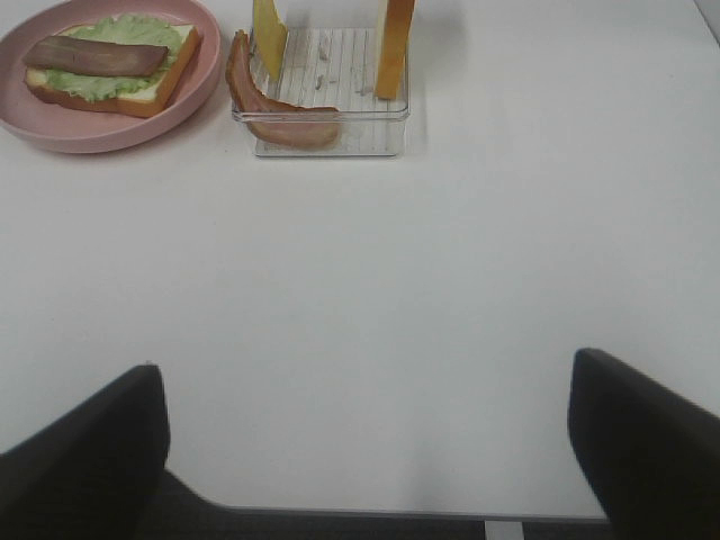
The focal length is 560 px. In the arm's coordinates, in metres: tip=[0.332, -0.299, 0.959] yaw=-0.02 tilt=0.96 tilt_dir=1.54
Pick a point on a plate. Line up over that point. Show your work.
Plate: at (48, 126)
Going straight down, the gripper lands at: (343, 536)
Gap right in the image ≈ -0.242 m
Gap up in the image ≈ 0.305 m
Image right, in the arm's axes = (cos(yaw), sin(yaw)) = (cos(-0.02), sin(-0.02)) = (1.000, -0.020)
Image up, in the arm's axes = (-sin(yaw), cos(yaw)) = (0.020, 1.000)
Move = gap right × image right + gap up × image up = -0.242 × (1.000, -0.020) + 0.305 × (0.020, 1.000) = (-0.236, 0.310) m
New position = tip + move = (0.332, -0.299) + (-0.236, 0.310) = (0.096, 0.011) m
Length of the move = √((-0.236)² + 0.310²) = 0.390 m
Lined up before moving (within 0.02 m)? 0.390 ≥ 0.02, so no
